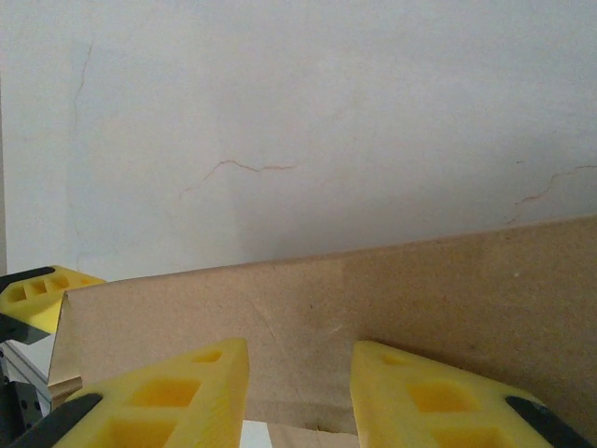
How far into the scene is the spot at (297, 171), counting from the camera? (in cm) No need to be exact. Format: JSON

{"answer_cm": 27}

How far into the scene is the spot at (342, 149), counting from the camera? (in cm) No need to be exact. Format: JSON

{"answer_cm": 25}

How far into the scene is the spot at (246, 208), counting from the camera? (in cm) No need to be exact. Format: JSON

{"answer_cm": 30}

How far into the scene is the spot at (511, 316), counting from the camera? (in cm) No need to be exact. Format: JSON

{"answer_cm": 7}

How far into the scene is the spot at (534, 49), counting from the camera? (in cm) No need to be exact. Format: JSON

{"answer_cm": 19}

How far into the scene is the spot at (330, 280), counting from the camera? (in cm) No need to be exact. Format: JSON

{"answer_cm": 9}

